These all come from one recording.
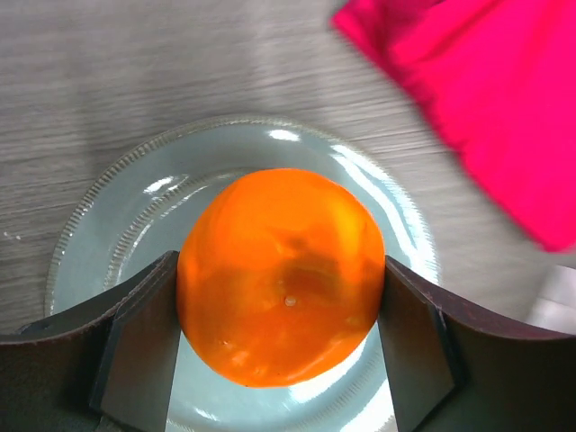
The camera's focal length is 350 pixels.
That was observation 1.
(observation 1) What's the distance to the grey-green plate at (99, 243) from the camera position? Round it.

18 cm

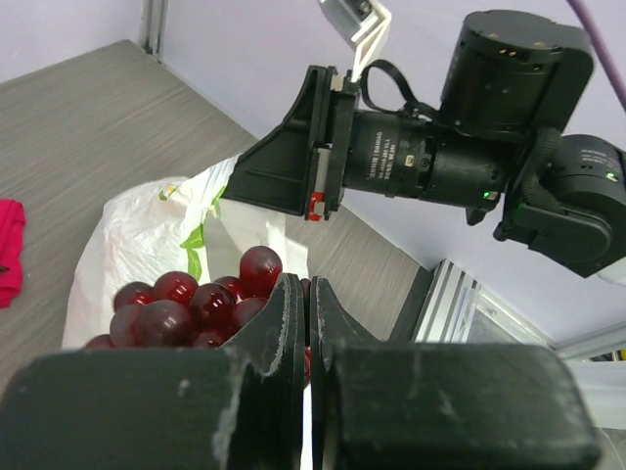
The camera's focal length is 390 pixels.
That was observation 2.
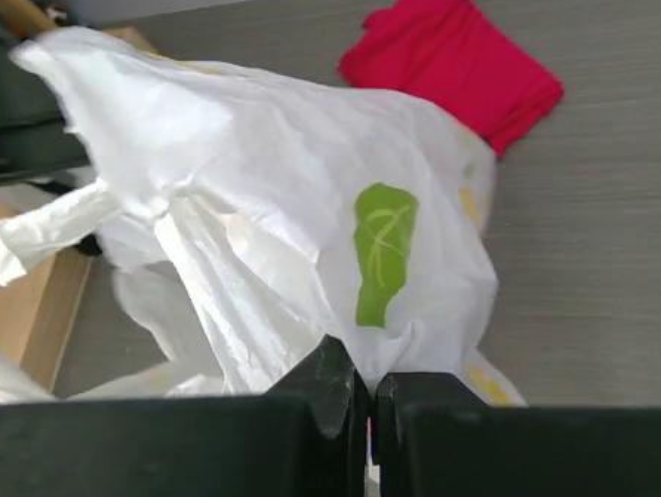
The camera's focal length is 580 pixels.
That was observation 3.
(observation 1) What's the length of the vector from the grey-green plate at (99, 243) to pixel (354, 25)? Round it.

18 cm

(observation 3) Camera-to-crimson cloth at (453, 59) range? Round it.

61 cm

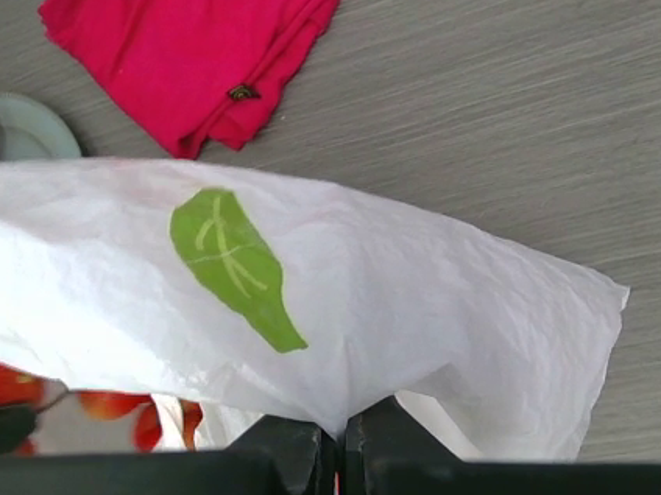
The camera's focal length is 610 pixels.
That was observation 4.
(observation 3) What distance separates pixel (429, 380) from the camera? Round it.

9 cm

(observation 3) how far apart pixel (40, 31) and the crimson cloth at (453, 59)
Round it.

54 cm

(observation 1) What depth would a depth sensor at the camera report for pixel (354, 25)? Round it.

19 cm

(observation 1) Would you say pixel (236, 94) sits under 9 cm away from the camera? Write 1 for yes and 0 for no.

0

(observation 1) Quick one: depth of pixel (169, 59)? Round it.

19 cm

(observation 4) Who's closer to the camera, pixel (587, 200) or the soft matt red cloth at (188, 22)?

pixel (587, 200)

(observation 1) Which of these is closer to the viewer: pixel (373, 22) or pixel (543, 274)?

pixel (373, 22)

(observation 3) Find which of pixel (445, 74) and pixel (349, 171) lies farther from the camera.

pixel (445, 74)

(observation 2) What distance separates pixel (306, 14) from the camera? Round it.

59 cm

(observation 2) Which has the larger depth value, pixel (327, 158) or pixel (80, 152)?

pixel (80, 152)

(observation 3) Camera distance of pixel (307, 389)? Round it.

9 cm

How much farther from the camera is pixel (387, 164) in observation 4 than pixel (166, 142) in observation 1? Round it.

24 cm

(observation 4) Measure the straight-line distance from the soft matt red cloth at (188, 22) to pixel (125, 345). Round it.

43 cm

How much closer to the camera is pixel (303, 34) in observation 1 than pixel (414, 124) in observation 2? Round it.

5 cm

